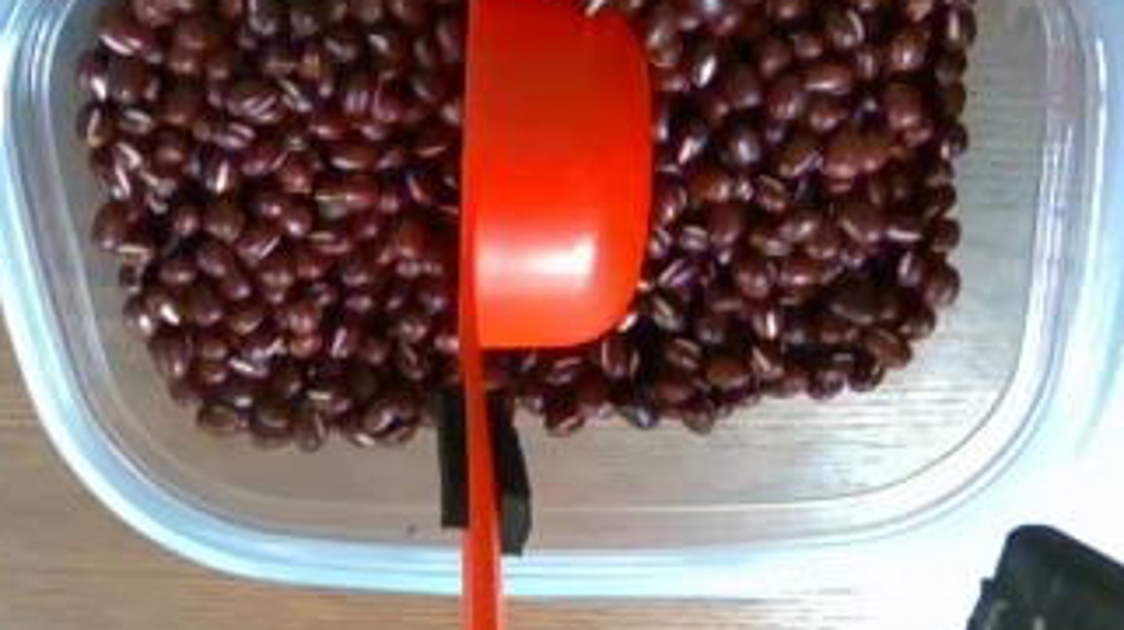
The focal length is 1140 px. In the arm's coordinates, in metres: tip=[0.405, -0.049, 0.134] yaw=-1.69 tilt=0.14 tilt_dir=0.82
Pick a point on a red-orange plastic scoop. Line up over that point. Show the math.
Red-orange plastic scoop: pixel (554, 166)
Where the gripper would land: (508, 222)
Gap right in the picture ≈ 0.007 m
Gap up in the picture ≈ 0.008 m
Picture right, in the arm's axes = (cos(yaw), sin(yaw)) = (cos(-1.69), sin(-1.69)) = (-0.119, -0.993)
Picture up, in the arm's axes = (-sin(yaw), cos(yaw)) = (0.993, -0.119)
Move = gap right * picture right + gap up * picture up = 0.007 * (-0.119, -0.993) + 0.008 * (0.993, -0.119) = (0.007, -0.008) m
Target = tip + move = (0.405, -0.049) + (0.007, -0.008) = (0.412, -0.057) m
Distance to move = sqrt(0.007^2 + (-0.008)^2) = 0.011 m
Lined up before the move (within 0.02 m)? 0.011 < 0.02, so yes
